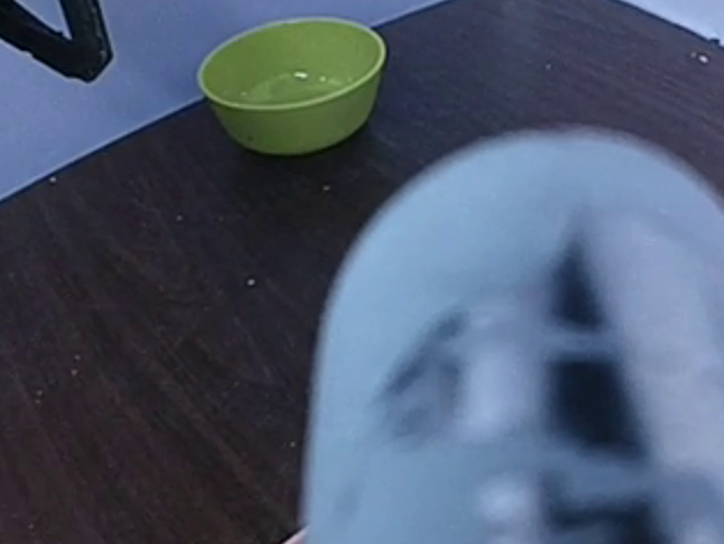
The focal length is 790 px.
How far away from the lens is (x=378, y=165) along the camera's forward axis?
1.514 ft

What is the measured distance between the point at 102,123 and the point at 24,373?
0.787 ft

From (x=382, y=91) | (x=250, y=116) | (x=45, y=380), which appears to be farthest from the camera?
(x=382, y=91)

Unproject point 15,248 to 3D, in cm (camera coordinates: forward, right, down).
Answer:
(44.5, -21.0, -1.6)

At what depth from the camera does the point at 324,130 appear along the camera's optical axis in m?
0.446

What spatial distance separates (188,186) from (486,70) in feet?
0.721

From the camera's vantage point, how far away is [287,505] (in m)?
0.303

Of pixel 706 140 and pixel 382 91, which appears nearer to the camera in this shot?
pixel 706 140

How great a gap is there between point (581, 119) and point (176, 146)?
0.260m

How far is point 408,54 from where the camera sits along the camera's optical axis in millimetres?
560

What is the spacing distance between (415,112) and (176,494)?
29.2 cm

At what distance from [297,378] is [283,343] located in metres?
0.022

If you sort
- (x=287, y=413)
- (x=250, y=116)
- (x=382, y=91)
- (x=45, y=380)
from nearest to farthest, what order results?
1. (x=287, y=413)
2. (x=45, y=380)
3. (x=250, y=116)
4. (x=382, y=91)

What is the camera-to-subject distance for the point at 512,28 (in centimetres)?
57.8

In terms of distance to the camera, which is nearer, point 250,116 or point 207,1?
point 250,116

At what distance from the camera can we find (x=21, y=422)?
13.68 inches

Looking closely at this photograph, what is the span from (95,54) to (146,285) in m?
0.166

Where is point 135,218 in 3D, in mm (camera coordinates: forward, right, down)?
(449, -133, -32)

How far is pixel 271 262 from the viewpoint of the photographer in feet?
1.337

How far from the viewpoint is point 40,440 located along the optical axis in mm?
338

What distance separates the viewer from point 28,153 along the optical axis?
524 millimetres

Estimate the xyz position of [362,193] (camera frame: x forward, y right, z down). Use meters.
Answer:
(0.442, 0.000, -0.044)
